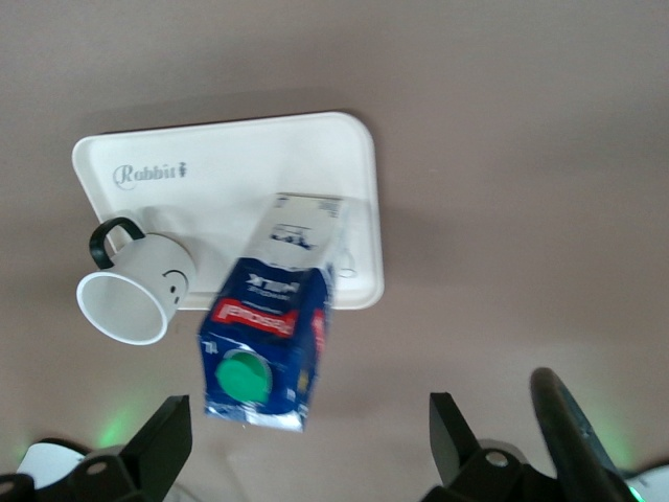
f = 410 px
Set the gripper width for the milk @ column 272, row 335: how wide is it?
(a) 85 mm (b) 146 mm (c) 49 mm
(a) 85 mm
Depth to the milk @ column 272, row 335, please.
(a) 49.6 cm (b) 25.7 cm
(b) 25.7 cm
